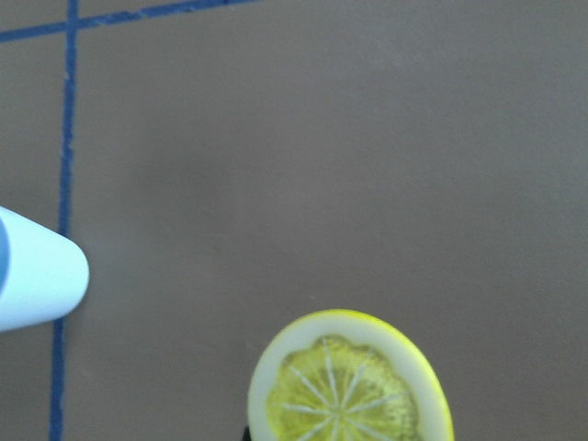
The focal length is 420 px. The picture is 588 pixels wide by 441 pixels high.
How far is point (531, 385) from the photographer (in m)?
0.25

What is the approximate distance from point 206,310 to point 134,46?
0.690 ft

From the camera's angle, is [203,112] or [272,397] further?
[203,112]

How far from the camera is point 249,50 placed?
316 millimetres

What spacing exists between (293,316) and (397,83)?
0.574ft

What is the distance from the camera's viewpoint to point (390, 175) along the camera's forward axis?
284 millimetres

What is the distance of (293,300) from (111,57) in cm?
23.4

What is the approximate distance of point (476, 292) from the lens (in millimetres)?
262

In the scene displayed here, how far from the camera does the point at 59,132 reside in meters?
0.32

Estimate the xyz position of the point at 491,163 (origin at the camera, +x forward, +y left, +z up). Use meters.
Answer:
(0.277, -0.128, 0.036)

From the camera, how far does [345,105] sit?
0.30 metres

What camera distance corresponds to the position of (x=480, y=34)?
29.6 cm

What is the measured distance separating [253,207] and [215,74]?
0.11m

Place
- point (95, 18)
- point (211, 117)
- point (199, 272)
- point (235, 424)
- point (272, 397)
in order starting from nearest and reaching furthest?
point (272, 397) → point (235, 424) → point (199, 272) → point (211, 117) → point (95, 18)

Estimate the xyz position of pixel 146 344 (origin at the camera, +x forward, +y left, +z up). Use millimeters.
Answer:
(281, 98, -83)

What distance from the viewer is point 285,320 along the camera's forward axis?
27.3 centimetres

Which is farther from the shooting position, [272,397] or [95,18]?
[95,18]

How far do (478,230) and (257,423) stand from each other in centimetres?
19.8

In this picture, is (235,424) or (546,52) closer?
(235,424)

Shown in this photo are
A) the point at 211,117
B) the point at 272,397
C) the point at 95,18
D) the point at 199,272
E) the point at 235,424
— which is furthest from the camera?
the point at 95,18

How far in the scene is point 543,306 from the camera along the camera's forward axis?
256mm

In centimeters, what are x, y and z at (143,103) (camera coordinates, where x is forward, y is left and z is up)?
(31.8, 11.3, 8.7)

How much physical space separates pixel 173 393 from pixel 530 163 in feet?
0.90
